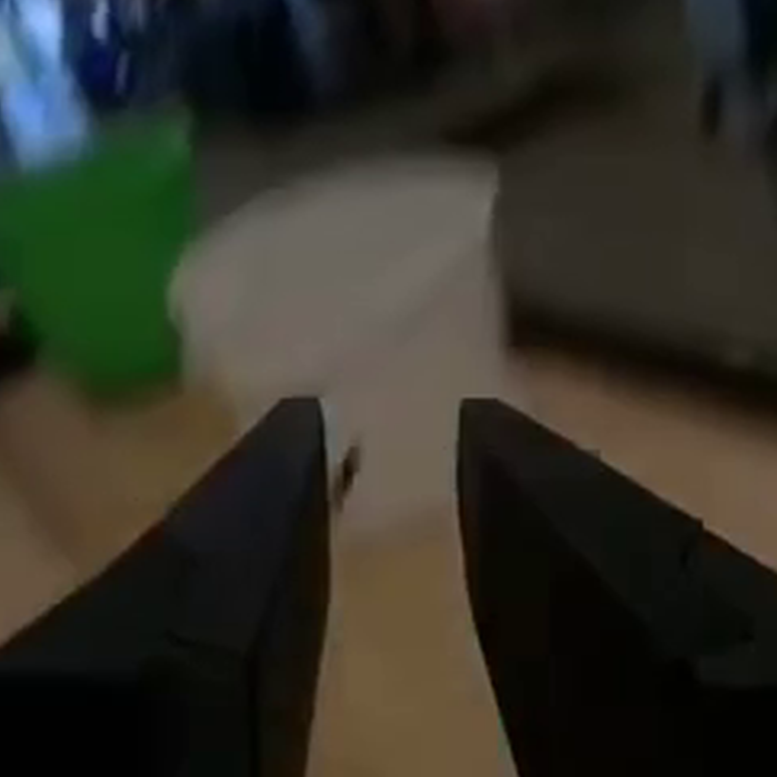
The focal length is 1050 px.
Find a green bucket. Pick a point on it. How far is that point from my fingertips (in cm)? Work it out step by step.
Where the fingertips would meet: at (401, 442), depth ≈ 10.9 cm
Green bucket: at (81, 226), depth ≈ 59.8 cm
Ahead = object depth - fingertip depth = 59.8 - 10.9 = 48.9 cm
Right of the fingertips ≈ -13.6 cm
Down from the fingertips ≈ -4.0 cm
Total distance = √(ahead² + right² + down²) = √(48.9² + (-13.6)² + (-4.0)²) = 50.9 cm
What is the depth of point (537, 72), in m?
4.312
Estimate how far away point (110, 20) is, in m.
4.645
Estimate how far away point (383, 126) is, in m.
4.379
